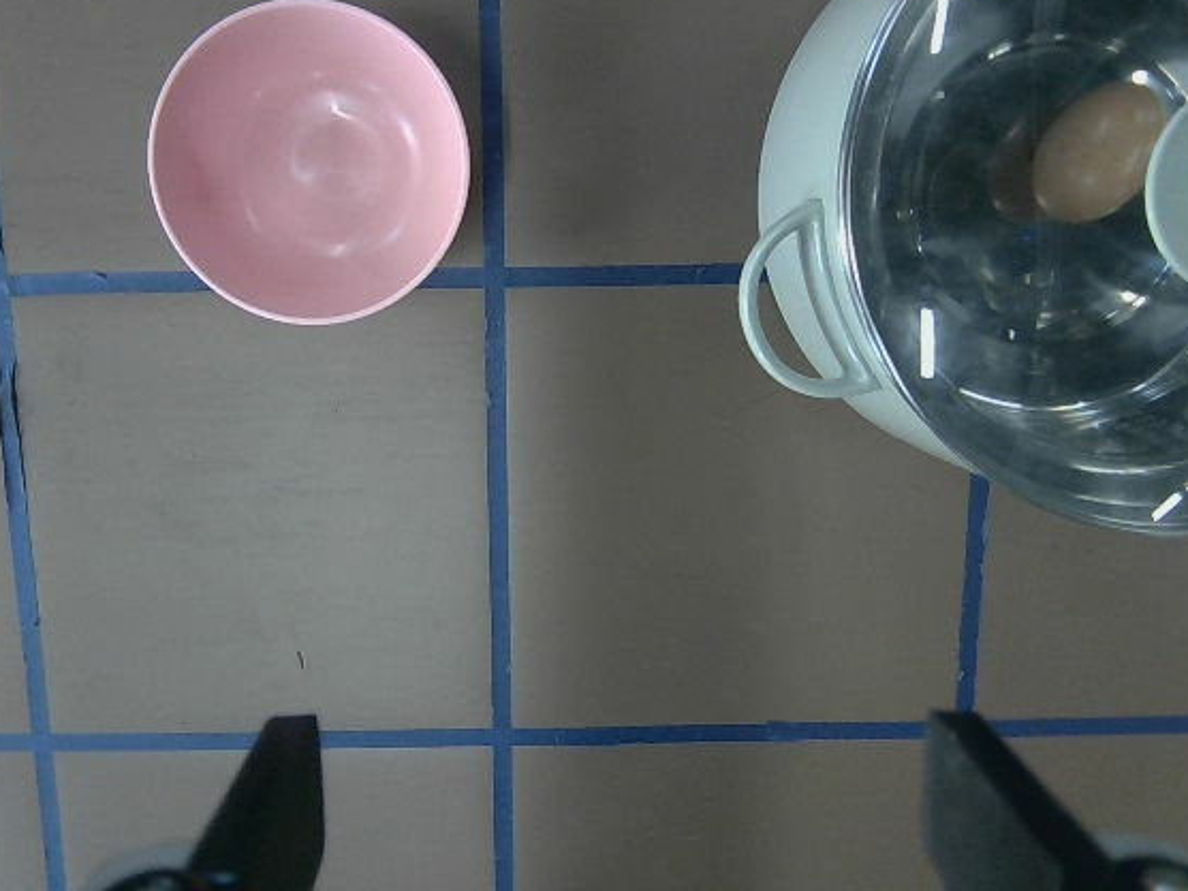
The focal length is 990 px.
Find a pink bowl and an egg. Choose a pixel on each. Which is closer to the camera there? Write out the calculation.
Pink bowl: pixel (308, 142), depth ≈ 45.8 cm
Egg: pixel (1092, 154), depth ≈ 39.7 cm
Compare the depths: 39.7 < 45.8
Closer: egg
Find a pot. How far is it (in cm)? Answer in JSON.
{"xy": [988, 248], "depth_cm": 42.9}
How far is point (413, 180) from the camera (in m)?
0.456
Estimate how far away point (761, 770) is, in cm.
51.8
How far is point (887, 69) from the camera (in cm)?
33.9
